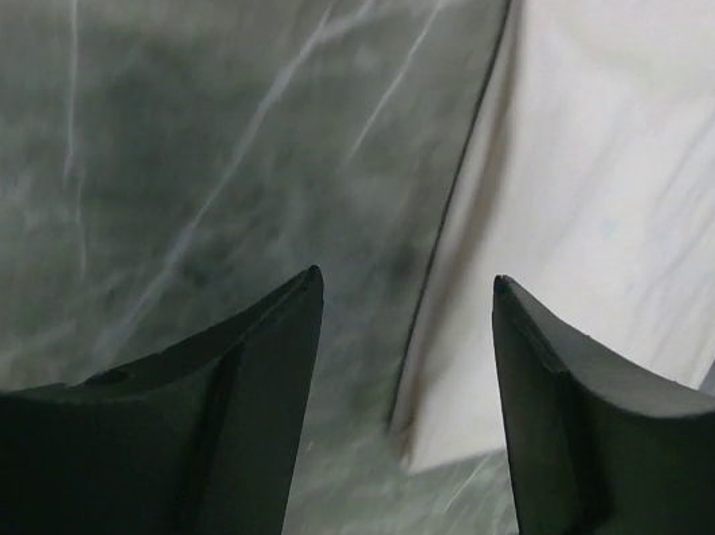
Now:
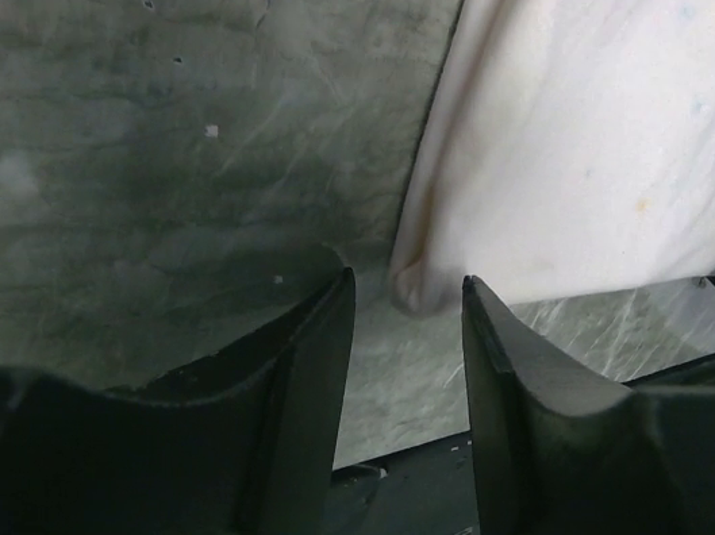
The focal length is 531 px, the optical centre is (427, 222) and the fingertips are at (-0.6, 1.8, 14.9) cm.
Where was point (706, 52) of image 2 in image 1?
[630, 248]
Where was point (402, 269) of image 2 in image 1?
[397, 433]
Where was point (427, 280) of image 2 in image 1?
[416, 442]
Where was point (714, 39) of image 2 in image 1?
[635, 240]
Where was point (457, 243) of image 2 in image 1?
[436, 418]
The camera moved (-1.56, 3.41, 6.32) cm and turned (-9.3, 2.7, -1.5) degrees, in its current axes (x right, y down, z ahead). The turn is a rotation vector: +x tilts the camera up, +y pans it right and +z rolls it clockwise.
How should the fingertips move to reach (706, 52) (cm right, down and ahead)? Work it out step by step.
Match in image 1: (630, 248)
Lens distortion: small
Corrected for the turn = (630, 248) rotated by (9.3, -2.7, 1.5) degrees = (603, 167)
Disparity in y = 167 - 52 = 115 px
Pixels from centre = 167 - 222 = -55 px
Depth = (focal length * move down - pixels from centre * move ahead) / disparity = (531 * 3.41 - (-55) * 6.32) / 115 = (1810.71 - (-347.6)) / 115 = 2158.31 / 115 = 18.8 cm
Right of the camera = (x - centre x) * depth / focal length = (706 - 427) * 18.8 / 531 = 9.9 cm
Down from the camera = (y - centre y) * depth / focal length = (52 - 222) * 18.8 / 531 = -6.0 cm
Offset = (right, down, depth) - fingertips = (9.9, -6.0, 18.8) - (-0.6, 1.8, 14.9) = (10.5, -7.8, 3.9) cm
Between the fingers? no
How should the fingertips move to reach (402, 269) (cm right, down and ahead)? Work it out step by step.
Match in image 1: (397, 433)
Lens distortion: small
Corrected for the turn = (397, 433) rotated by (9.3, -2.7, 1.5) degrees = (370, 338)
Disparity in y = 338 - 269 = 69 px
Pixels from centre = 338 - 222 = 116 px
Depth = (focal length * move down - pixels from centre * move ahead) / disparity = (531 * 3.41 - 116 * 6.32) / 69 = (1810.71 - 733.12) / 69 = 1077.59 / 69 = 15.6 cm
Right of the camera = (x - centre x) * depth / focal length = (402 - 427) * 15.6 / 531 = -0.7 cm
Down from the camera = (y - centre y) * depth / focal length = (269 - 222) * 15.6 / 531 = 1.4 cm
Offset = (right, down, depth) - fingertips = (-0.7, 1.4, 15.6) - (-0.6, 1.8, 14.9) = (-0.1, -0.4, 0.7) cm
Between the fingers? maybe
